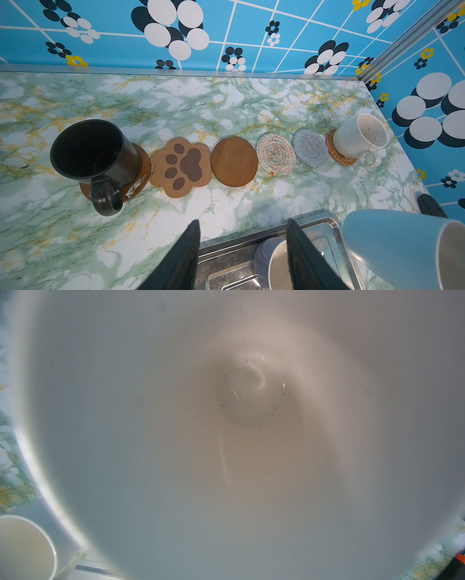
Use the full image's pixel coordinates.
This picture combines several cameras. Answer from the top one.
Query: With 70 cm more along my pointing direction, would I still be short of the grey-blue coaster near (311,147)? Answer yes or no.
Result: No
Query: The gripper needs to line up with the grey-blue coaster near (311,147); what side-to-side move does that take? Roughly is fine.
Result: Right: 19 cm
